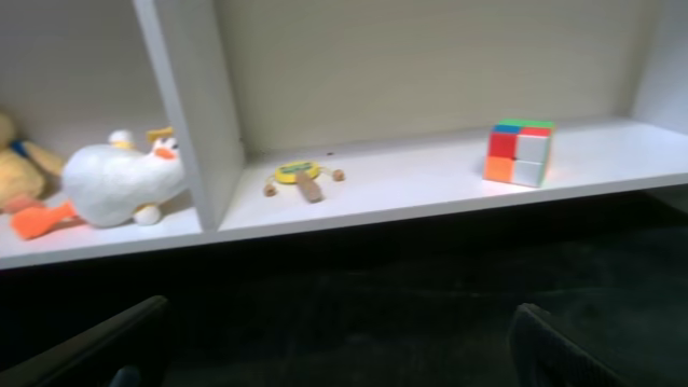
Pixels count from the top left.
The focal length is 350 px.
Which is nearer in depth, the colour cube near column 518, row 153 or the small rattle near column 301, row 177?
Should be the colour cube.
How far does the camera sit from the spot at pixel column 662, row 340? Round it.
Approximately 27 centimetres.
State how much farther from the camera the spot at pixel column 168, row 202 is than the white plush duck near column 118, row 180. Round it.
About 5 centimetres.
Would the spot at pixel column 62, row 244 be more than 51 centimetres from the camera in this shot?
no
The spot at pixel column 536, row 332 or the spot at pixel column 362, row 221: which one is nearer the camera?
The spot at pixel column 536, row 332.
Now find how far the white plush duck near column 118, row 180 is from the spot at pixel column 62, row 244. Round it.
They're about 8 centimetres apart.
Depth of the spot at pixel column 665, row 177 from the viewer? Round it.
About 33 centimetres.
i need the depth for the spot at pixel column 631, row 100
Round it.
50 centimetres or so.
